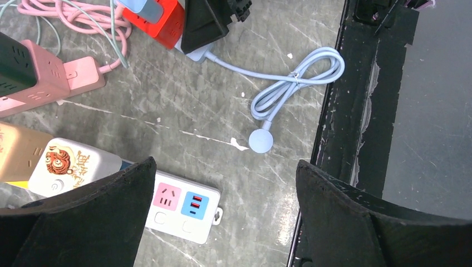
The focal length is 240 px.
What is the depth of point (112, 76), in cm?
39.3
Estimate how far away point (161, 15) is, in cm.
31.1
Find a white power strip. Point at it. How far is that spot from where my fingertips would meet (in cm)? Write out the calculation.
Where the fingertips would meet: at (225, 163), depth ≈ 14.9 cm
White power strip: at (184, 214), depth ≈ 34.4 cm
Ahead = object depth - fingertip depth = 34.4 - 14.9 = 19.5 cm
Right of the fingertips ≈ -6.7 cm
Down from the fingertips ≈ 9.7 cm
Distance = √(ahead² + right² + down²) = √(19.5² + (-6.7)² + 9.7²) = 22.8 cm
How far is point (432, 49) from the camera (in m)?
0.419
